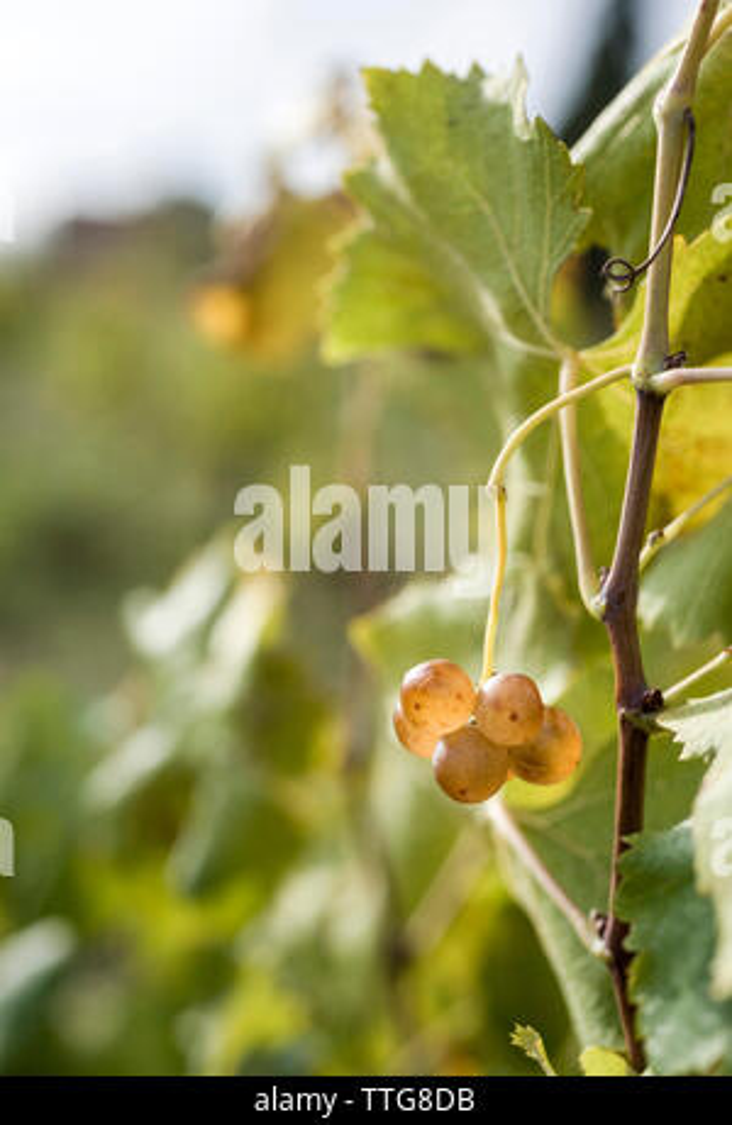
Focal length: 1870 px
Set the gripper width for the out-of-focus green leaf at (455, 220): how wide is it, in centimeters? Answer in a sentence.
A grasp on the out-of-focus green leaf at (455, 220) requires a jaw opening of about 6 cm.
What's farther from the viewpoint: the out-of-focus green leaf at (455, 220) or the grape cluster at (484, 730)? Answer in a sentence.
Looking at the out-of-focus green leaf at (455, 220) and the grape cluster at (484, 730), the one further back is the out-of-focus green leaf.
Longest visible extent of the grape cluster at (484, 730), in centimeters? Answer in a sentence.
At its longest, the grape cluster at (484, 730) measures roughly 3 cm.
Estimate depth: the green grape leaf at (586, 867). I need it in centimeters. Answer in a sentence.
From the lens, the green grape leaf at (586, 867) is about 39 cm away.
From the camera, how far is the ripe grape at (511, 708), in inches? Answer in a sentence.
Measured from the camera, the ripe grape at (511, 708) is 13 in away.
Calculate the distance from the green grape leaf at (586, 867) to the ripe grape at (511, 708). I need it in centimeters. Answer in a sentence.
The estimated distance from the ripe grape at (511, 708) to the green grape leaf at (586, 867) is 8 cm.
